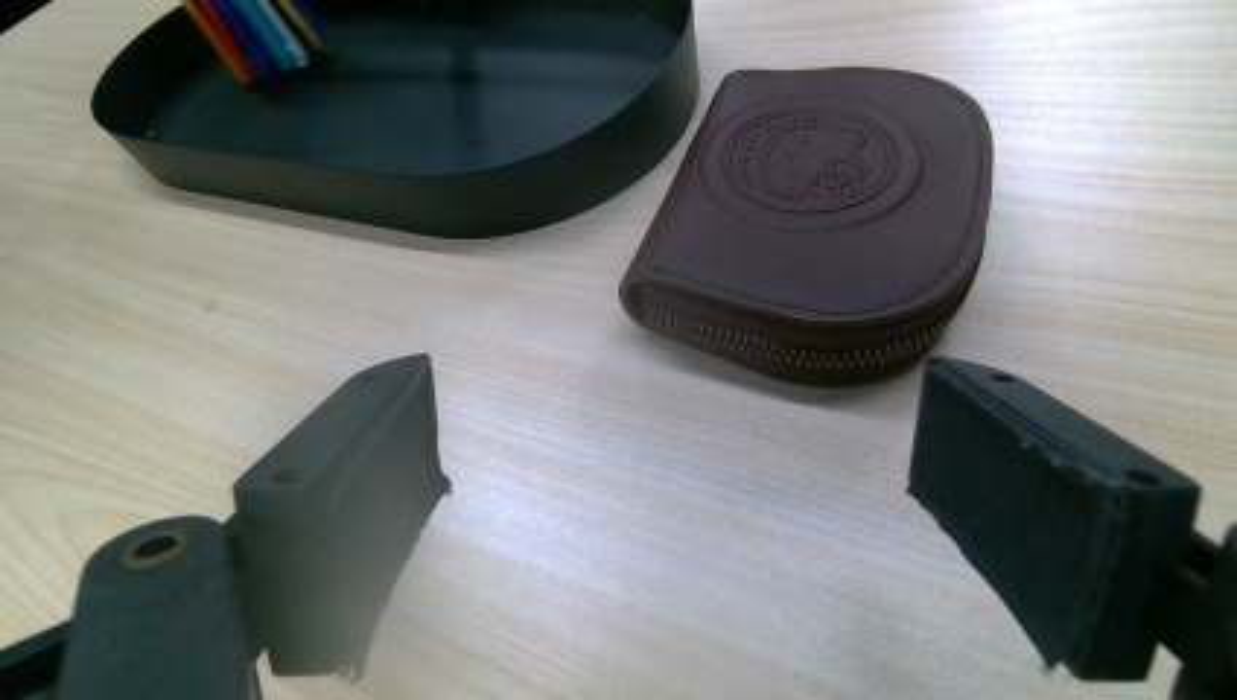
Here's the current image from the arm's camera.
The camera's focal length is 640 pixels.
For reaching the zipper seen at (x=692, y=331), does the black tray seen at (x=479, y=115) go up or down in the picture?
Down.
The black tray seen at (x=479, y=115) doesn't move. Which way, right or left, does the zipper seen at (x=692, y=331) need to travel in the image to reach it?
Left.
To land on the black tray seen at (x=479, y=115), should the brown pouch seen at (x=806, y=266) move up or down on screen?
Up.
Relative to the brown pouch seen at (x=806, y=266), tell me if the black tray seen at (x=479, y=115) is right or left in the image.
Left.
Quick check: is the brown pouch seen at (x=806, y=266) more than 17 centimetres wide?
Nope.
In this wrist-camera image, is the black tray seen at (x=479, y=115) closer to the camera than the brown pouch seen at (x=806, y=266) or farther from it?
Farther.
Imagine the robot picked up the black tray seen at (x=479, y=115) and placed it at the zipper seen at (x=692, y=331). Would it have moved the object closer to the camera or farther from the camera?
Closer.
